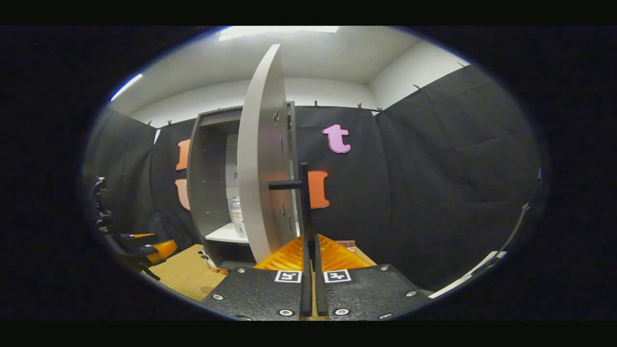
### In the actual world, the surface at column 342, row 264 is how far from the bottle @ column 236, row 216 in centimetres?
33.0

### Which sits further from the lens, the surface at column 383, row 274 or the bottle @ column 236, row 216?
bottle @ column 236, row 216

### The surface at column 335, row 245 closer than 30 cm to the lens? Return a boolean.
true

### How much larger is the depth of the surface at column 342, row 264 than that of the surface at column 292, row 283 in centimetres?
2.2

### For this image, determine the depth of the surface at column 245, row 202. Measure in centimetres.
9.1

